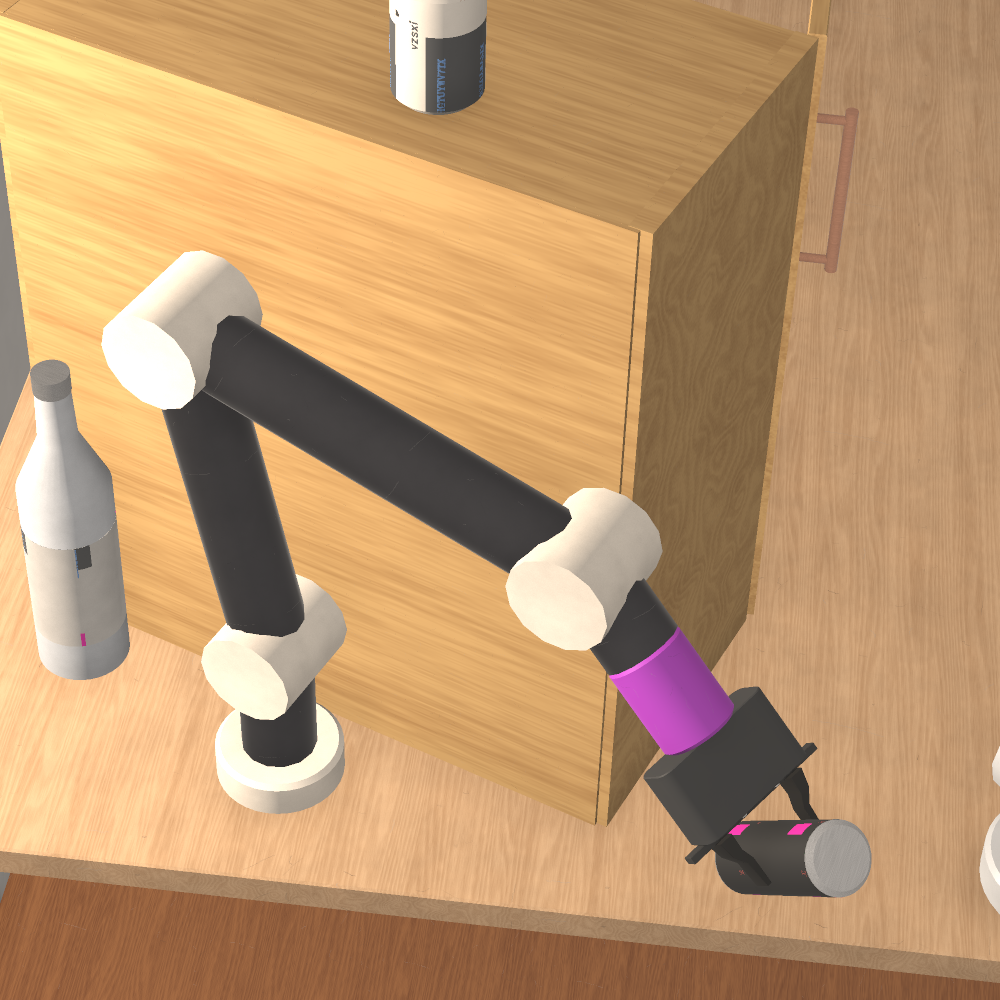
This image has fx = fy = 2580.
How far away does the bottle near (70, 539) sit from the point where this was shot in m? Reply in plain English.
Answer: The bottle near (70, 539) sits about 2.03 m away.
Let me know the depth of the spot at (42, 210). [m] Reply in plain English.
Answer: Looks like 1.91 m.
How far is it from the can near (800, 858) over to the bottle near (70, 539) in m? Reply in plain English.
Answer: Estimated: 0.64 m.
Estimate depth: the can near (800, 858). [m] Reply in plain English.
Answer: Depth: 1.76 m.
For this image, determine the depth of the spot at (463, 57). [m] Reply in plain English.
Answer: Around 1.70 m.
the depth at the spot at (701, 651) in m? Reply in plain English.
Answer: Approximately 2.11 m.
how far behind the spot at (597, 752), depth-wise, is the spot at (47, 941) in m? Reply in plain English.
Answer: Depth difference is 1.04 m.
How far into the scene is the spot at (287, 796), counting from the camera in m? Reply in plain English.
Answer: 2.02 m from the camera.
